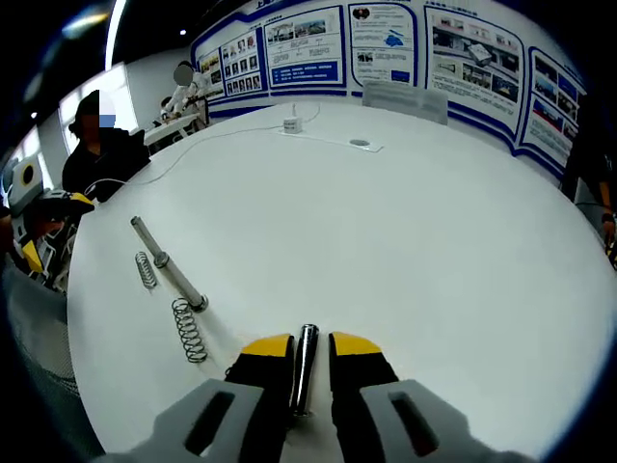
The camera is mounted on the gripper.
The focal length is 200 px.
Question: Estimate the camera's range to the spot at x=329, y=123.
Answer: Roughly 50.3 centimeters.

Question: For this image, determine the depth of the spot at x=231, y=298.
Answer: Roughly 14.3 centimeters.

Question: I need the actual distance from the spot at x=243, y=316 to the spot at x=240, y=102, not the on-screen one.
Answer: Roughly 368.2 centimeters.

